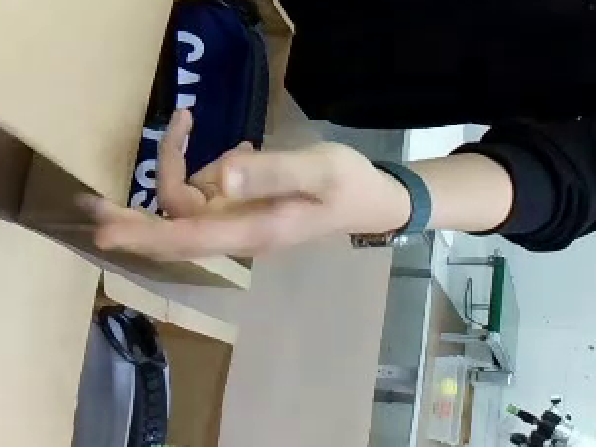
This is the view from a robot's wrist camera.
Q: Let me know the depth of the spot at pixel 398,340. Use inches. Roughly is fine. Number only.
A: 94
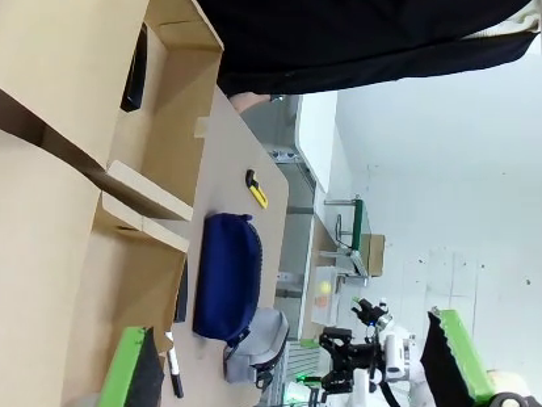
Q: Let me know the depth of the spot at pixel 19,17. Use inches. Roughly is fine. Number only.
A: 10
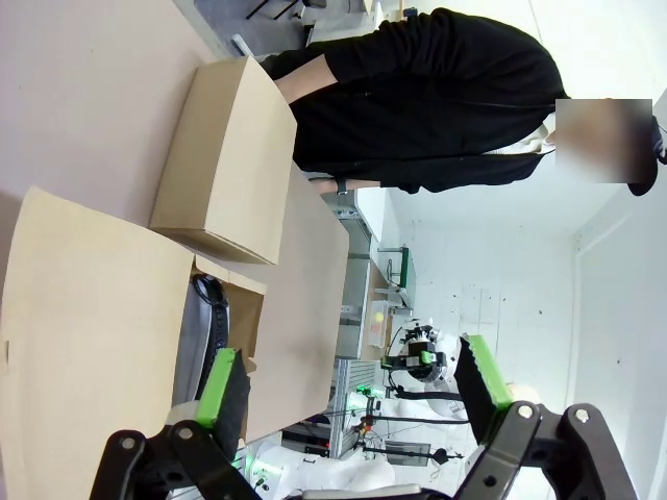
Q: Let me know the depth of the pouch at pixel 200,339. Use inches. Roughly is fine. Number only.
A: 16
